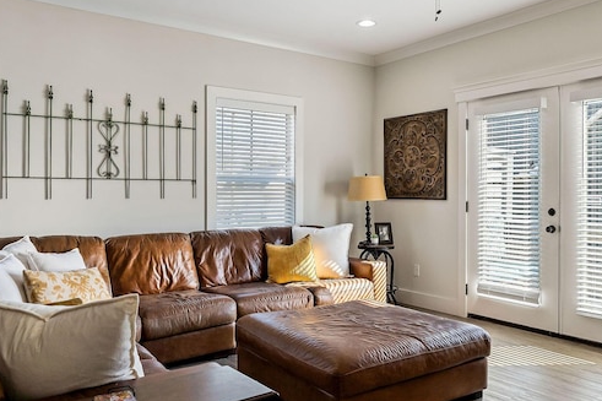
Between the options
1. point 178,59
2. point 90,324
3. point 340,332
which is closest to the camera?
point 90,324

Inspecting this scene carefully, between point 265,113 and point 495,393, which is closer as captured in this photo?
point 495,393

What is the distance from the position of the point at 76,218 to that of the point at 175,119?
118 cm

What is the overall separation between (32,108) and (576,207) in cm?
425

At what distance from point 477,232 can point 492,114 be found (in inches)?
42.8

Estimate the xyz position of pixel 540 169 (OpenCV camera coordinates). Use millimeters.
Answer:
(1994, -255, 4253)

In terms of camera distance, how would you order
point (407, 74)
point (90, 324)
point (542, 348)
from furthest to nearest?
point (407, 74) > point (542, 348) > point (90, 324)

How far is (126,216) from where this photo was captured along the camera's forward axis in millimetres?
4379

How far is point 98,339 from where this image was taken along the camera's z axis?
1.54m

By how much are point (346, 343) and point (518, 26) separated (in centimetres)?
329

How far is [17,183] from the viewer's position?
3.90m

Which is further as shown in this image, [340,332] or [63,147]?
[63,147]

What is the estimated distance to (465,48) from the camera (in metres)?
4.86

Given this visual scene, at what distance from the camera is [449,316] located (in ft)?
16.2

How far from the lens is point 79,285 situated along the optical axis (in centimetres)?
322

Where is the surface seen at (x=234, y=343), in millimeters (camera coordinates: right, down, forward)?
(-482, 1048, 3803)

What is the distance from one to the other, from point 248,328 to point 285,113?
2697 millimetres

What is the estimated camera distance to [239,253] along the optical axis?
452 cm

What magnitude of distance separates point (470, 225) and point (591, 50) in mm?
1784

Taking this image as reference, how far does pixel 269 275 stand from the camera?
14.8ft

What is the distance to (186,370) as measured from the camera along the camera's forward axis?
5.59 ft

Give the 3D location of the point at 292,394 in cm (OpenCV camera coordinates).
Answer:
(-4, 101, 271)

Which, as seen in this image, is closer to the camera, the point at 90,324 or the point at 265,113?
the point at 90,324
